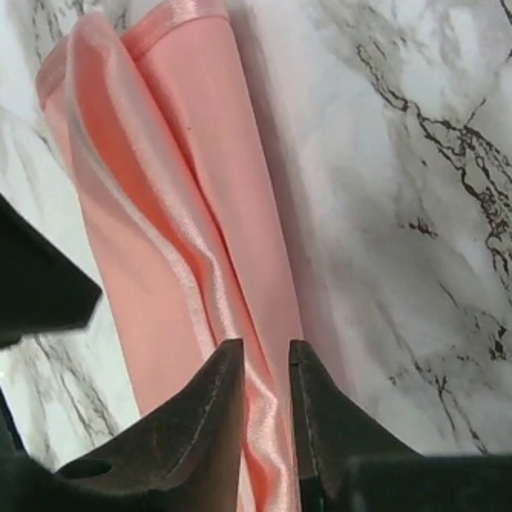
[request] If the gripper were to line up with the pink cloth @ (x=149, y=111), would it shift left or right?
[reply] Pretty sure it's left.
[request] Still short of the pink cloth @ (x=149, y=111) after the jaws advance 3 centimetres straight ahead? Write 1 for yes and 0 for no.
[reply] 1
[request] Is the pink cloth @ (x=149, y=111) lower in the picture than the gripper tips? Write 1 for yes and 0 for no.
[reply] 0.
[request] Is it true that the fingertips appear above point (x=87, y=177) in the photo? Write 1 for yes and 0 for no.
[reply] 0.
